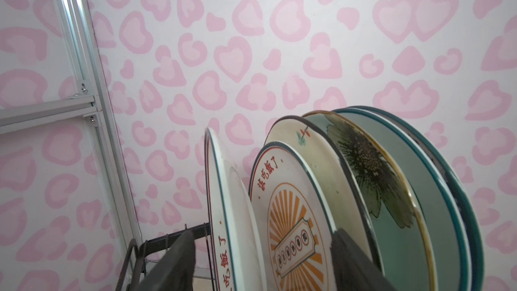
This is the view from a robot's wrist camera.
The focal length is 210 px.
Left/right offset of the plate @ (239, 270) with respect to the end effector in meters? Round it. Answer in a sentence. With respect to the gripper tips, the lateral displacement of the plate @ (239, 270) is 0.01 metres left.
